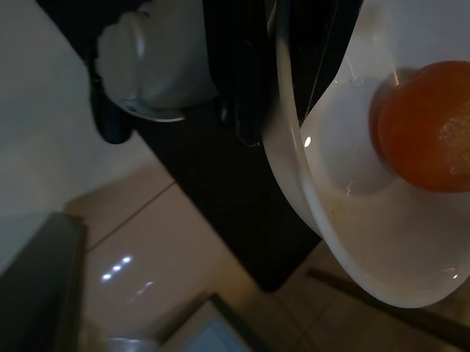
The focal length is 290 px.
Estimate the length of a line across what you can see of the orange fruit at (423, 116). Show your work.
Physical size ~ 5.7 cm
Edge pixels: (423, 67), (423, 188)
Size in pixels = 188 - 67 = 121 px
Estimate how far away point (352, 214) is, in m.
0.137
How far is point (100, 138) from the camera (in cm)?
57.1
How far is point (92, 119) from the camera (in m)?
0.560
